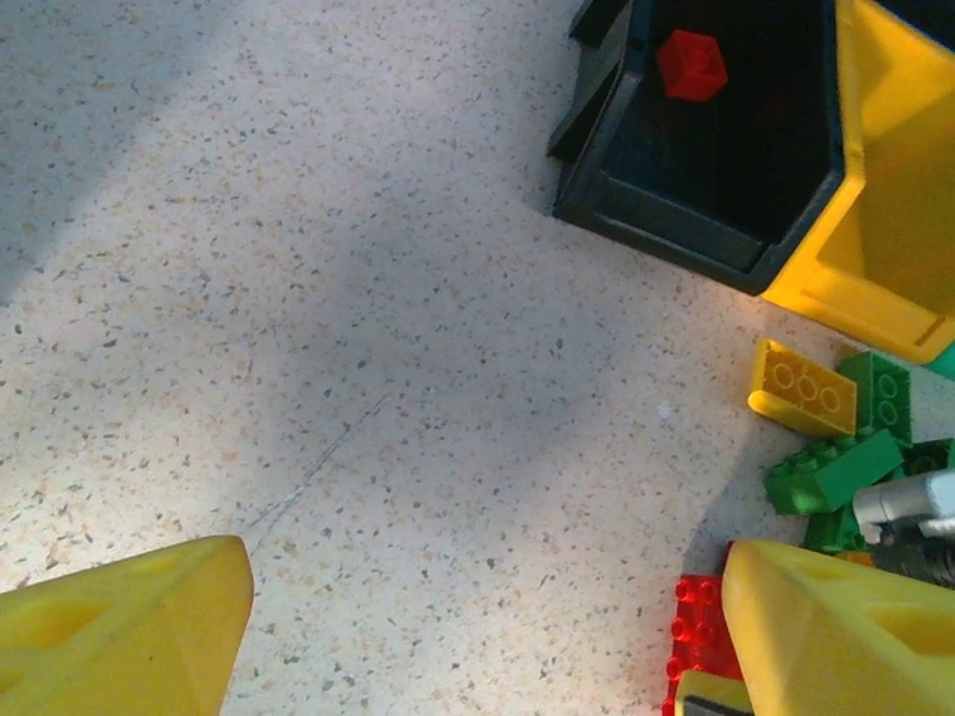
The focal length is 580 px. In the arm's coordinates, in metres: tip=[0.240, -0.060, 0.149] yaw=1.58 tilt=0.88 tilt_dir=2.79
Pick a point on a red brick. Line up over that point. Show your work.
Red brick: pixel (693, 64)
Spot straight below the gripper: (341, 563)
Offset right in the picture ≈ 0.178 m
Offset up in the picture ≈ 0.277 m
Picture right, in the arm's axes = (cos(yaw), sin(yaw)) = (cos(1.58), sin(1.58)) = (-0.009, 1.000)
Picture up, in the arm's axes = (-sin(yaw), cos(yaw)) = (-1.000, -0.009)
Move = offset right × picture right + offset up × picture up = 0.178 × (-0.009, 1.000) + 0.277 × (-1.000, -0.009) = (-0.279, 0.176) m
New position = tip + move = (0.240, -0.060) + (-0.279, 0.176) = (-0.039, 0.116) m
Length of the move = √((-0.279)² + 0.176²) = 0.330 m
Lined up to begin with (within 0.02 m)? 0.330 ≥ 0.02, so no
